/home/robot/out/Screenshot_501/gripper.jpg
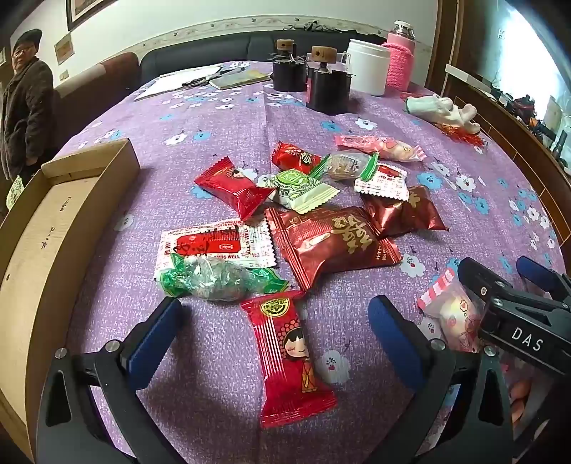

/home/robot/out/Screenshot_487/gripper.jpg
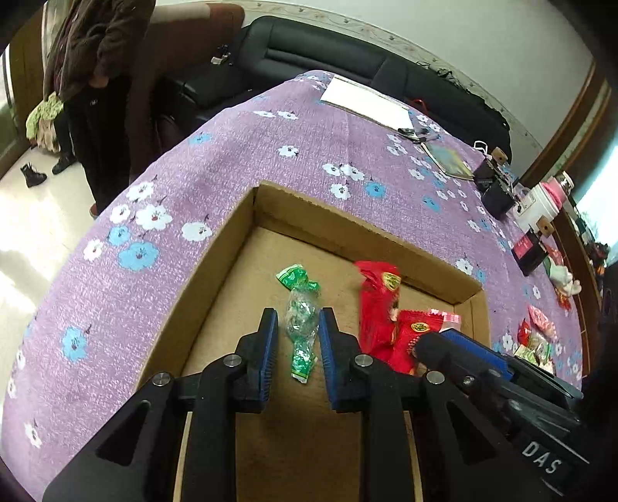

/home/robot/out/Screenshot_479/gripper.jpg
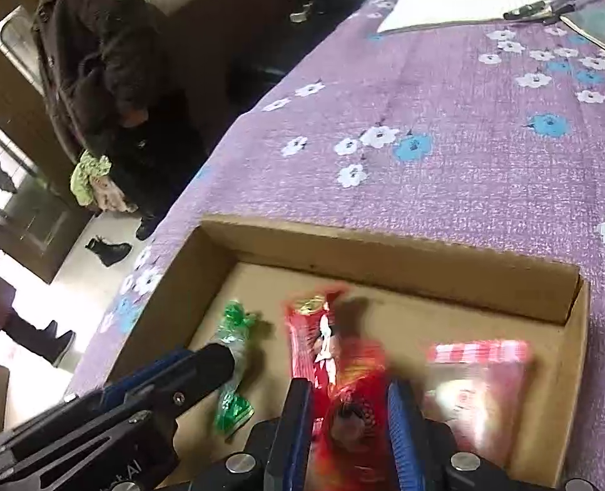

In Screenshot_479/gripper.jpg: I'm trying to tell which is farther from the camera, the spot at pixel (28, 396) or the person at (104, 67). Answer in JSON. {"estimate": "spot at pixel (28, 396)"}
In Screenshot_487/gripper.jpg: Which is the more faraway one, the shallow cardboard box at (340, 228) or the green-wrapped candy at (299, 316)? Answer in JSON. {"estimate": "shallow cardboard box"}
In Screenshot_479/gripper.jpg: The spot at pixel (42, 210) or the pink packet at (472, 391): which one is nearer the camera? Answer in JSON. {"estimate": "pink packet at (472, 391)"}
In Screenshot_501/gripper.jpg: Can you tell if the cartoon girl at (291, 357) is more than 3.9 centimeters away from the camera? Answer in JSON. {"estimate": true}
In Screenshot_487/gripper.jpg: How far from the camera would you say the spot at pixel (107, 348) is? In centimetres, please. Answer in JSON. {"estimate_cm": 9.4}
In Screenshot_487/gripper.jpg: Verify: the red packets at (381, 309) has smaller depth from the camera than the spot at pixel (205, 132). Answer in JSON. {"estimate": true}
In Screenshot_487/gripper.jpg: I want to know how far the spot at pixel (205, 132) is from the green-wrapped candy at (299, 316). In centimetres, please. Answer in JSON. {"estimate_cm": 20.1}
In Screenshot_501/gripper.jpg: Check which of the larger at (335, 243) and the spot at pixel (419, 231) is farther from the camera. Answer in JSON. {"estimate": "spot at pixel (419, 231)"}
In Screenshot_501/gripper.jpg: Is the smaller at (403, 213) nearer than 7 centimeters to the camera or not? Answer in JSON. {"estimate": false}
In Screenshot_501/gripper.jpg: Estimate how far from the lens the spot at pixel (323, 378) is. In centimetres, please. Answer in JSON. {"estimate_cm": 8.6}
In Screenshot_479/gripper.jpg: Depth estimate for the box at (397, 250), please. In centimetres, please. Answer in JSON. {"estimate_cm": 14.3}
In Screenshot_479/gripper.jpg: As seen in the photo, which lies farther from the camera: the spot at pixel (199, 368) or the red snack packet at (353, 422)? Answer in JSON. {"estimate": "spot at pixel (199, 368)"}
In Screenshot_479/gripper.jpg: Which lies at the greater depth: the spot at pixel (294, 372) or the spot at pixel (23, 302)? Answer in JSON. {"estimate": "spot at pixel (23, 302)"}
